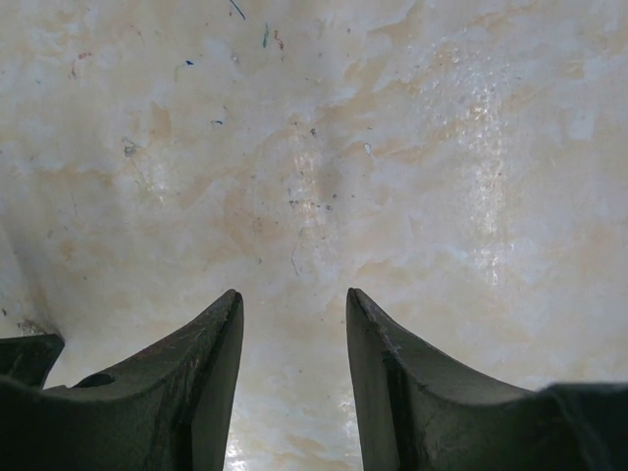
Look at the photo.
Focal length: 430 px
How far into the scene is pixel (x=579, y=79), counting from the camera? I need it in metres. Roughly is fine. 0.20 metres
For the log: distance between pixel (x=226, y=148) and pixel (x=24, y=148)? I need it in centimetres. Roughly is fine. 13 centimetres
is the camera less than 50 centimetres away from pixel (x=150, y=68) yes
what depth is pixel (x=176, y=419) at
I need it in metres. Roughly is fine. 0.07 metres
